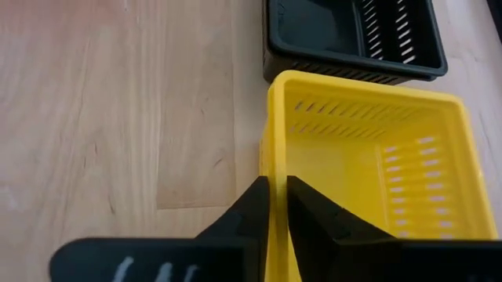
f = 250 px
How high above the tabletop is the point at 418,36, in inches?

Around 1.9 in

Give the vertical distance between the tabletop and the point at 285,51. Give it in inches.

Around 2.0 in

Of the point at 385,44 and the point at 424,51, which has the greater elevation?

The point at 424,51

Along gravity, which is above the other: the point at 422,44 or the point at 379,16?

The point at 422,44

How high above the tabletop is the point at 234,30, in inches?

Around 0.0 in

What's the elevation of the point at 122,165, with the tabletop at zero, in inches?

Around 0.0 in

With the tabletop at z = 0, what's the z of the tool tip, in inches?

Around 2.0 in

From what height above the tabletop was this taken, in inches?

Around 6.1 in

